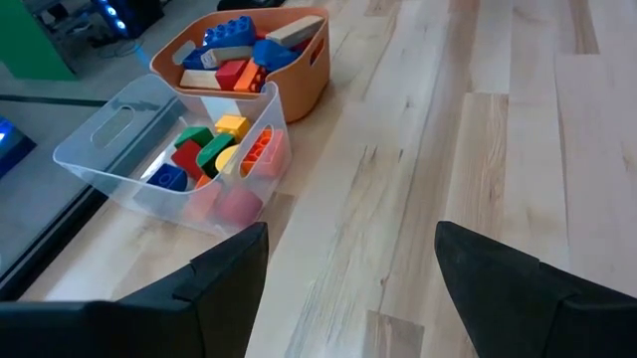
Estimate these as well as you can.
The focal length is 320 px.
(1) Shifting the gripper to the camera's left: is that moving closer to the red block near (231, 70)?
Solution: Yes
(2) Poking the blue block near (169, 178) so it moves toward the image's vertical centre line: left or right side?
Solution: Left
